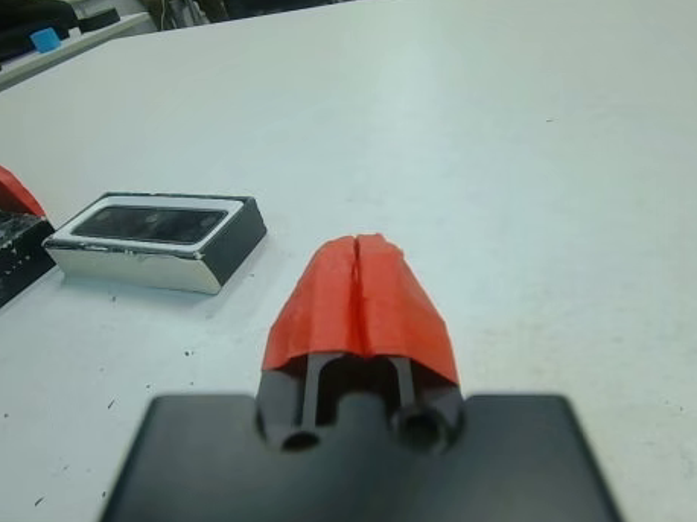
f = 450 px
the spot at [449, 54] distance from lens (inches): 15
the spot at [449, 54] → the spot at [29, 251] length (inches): 13
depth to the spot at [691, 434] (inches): 4
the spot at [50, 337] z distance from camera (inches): 8
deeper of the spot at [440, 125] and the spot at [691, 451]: spot at [440, 125]
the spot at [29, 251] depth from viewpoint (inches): 10
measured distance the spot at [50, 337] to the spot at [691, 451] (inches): 9
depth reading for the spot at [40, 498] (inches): 5
